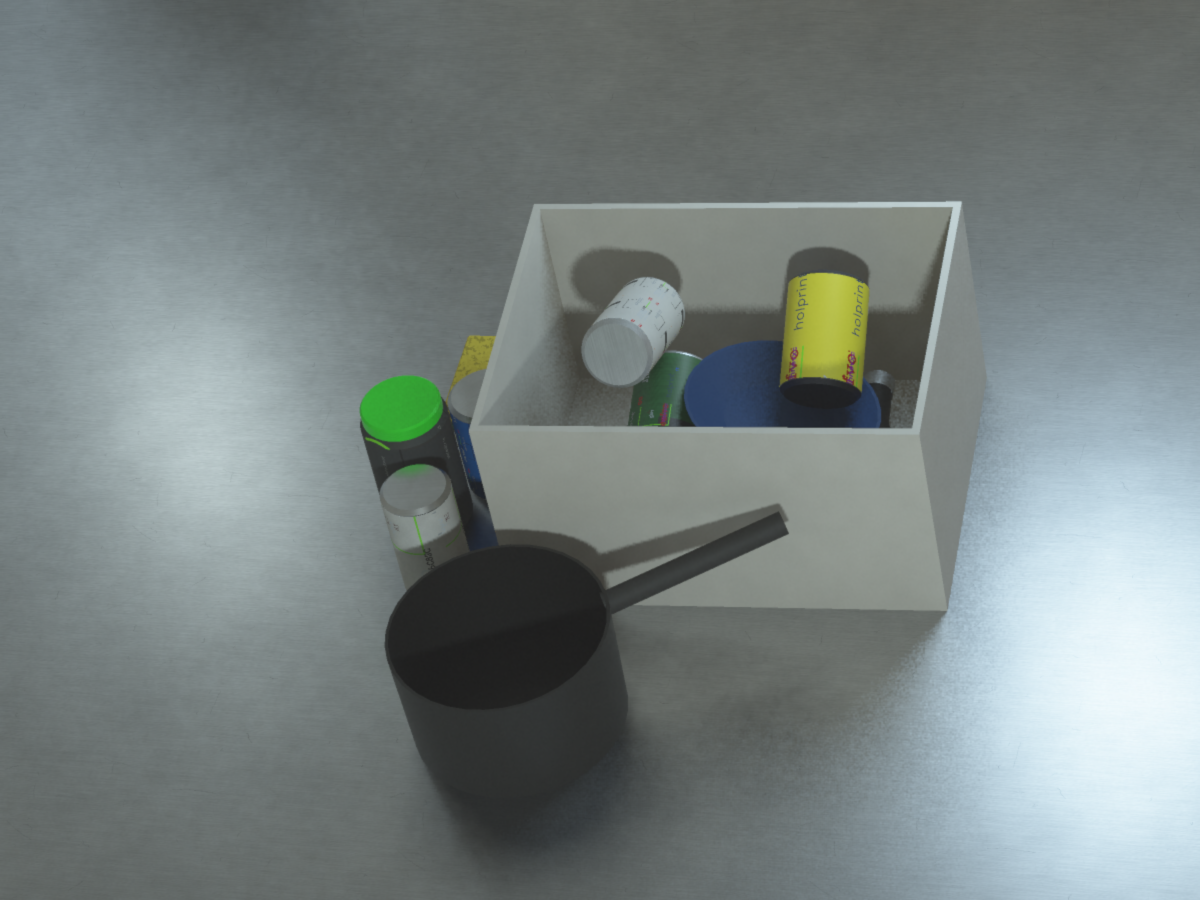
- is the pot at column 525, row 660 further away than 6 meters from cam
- no
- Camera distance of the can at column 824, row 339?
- Roughly 3.77 meters.
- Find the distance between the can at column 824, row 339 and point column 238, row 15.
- Looks like 1.04 meters.
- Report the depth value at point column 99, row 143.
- I'd estimate 4.43 meters.
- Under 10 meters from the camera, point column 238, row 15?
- yes
